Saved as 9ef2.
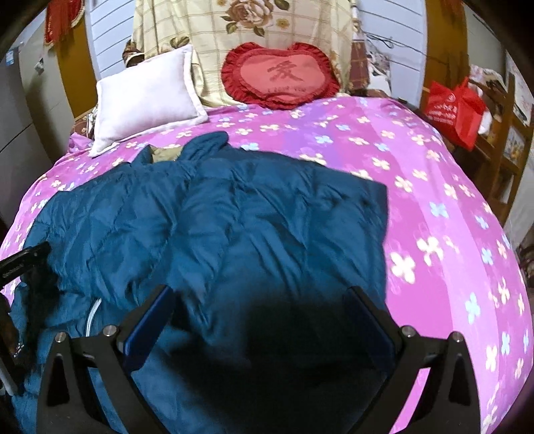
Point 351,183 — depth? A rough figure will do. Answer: 0.17 m
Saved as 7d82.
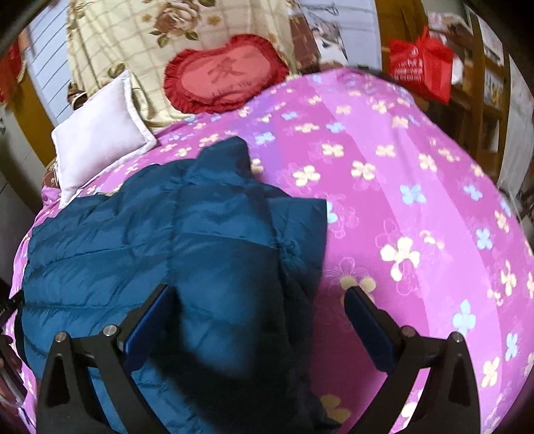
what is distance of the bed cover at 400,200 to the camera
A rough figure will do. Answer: 0.20 m
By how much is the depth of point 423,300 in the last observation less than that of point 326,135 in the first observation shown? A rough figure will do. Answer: 0.26 m
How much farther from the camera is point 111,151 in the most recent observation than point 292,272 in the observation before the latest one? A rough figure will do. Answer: 0.35 m
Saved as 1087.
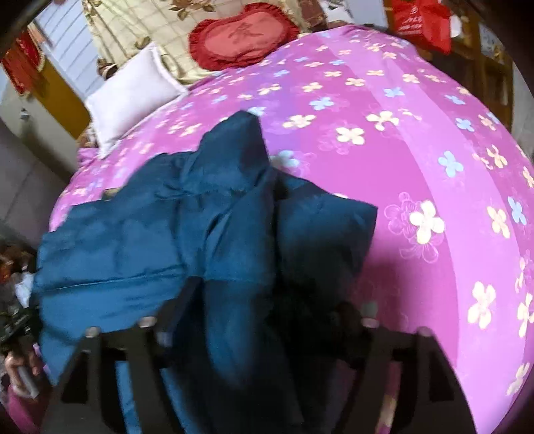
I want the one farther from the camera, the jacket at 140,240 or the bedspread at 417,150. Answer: the bedspread
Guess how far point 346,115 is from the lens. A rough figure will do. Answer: 0.23 m
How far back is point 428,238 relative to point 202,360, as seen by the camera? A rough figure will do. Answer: 0.05 m
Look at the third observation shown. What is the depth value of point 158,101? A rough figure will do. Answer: 0.56 m
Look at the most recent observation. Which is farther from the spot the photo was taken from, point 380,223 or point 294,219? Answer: point 380,223
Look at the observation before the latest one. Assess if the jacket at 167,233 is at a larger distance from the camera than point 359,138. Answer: no
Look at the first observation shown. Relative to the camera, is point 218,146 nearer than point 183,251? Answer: no
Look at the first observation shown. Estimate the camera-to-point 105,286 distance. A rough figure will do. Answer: 0.13 m
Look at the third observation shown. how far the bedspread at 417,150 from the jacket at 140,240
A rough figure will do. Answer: 0.27 m
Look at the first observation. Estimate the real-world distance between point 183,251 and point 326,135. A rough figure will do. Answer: 0.39 m
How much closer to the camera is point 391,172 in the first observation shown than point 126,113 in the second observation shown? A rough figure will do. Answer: 0.19 m
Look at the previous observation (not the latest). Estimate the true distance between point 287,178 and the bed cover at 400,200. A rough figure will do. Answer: 0.15 m
